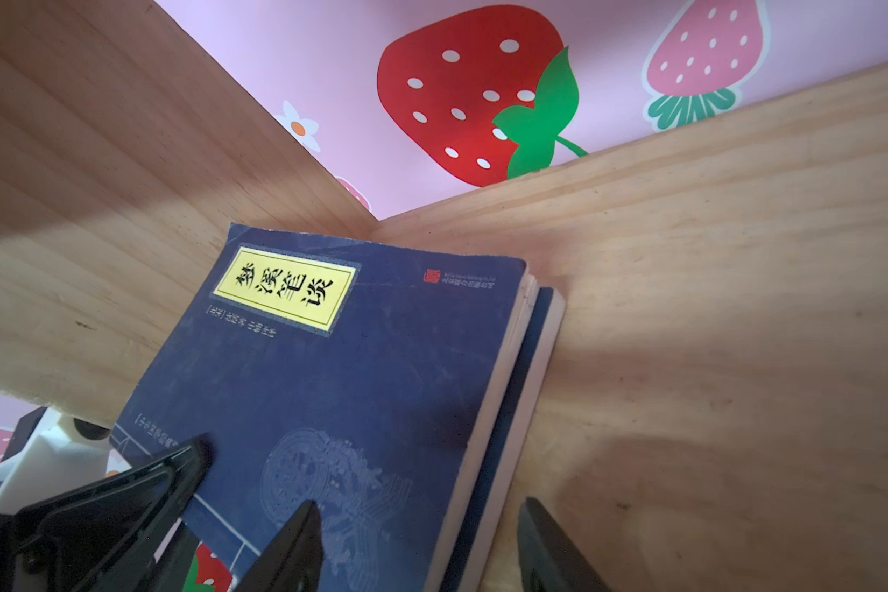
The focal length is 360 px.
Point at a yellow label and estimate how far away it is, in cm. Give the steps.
Location: (287, 289)
Opposite edges: (274, 314), (292, 256)
Apparent size = √((292 − 274)² + (314 − 256)²) = 61 px
Actual size ≈ 3.0 cm
Depth = focal length × actual size / apparent size = 360 × 3.0 / 61 = 17.7 cm
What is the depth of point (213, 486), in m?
0.147
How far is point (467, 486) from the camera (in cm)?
11.1
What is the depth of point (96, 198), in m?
0.191
